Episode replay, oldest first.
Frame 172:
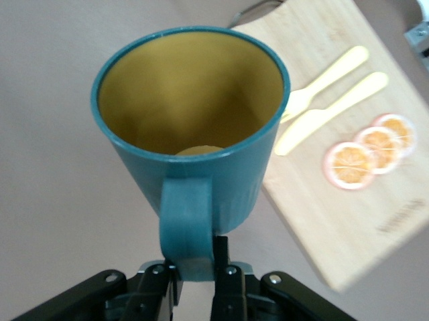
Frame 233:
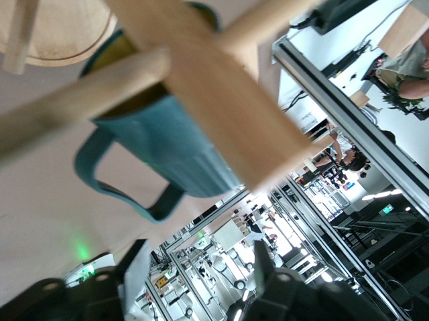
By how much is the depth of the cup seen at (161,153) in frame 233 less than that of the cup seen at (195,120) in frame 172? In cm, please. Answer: 5.3cm
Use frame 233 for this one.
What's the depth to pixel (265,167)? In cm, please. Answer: 6.9cm
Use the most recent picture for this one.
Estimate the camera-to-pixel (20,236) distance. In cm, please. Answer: 59.0cm
